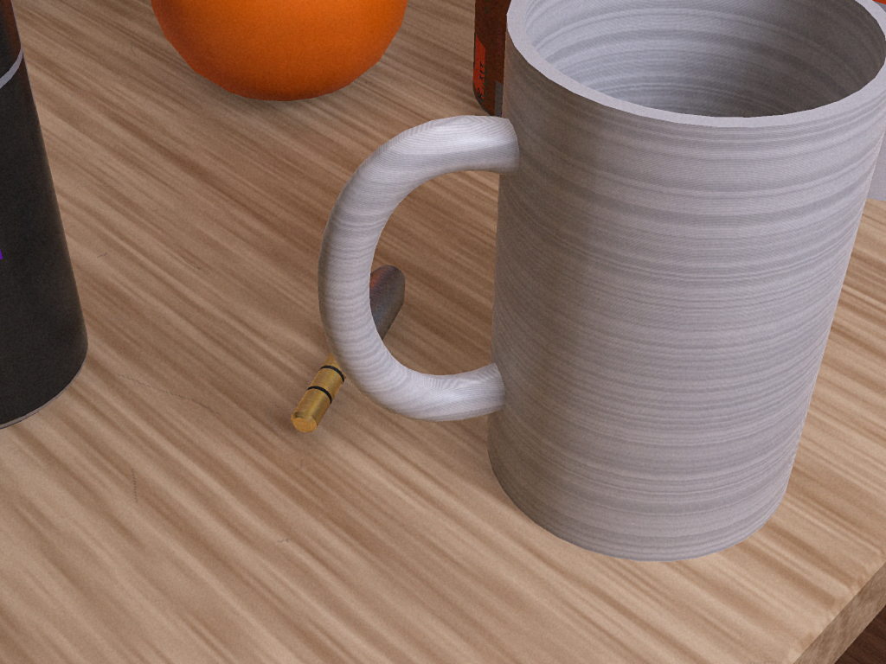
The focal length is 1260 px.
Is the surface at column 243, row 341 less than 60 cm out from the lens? yes
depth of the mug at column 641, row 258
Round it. 21 cm
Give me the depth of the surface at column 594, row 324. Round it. 23 cm
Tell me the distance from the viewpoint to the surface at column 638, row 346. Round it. 23 cm
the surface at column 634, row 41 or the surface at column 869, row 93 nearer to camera the surface at column 869, row 93
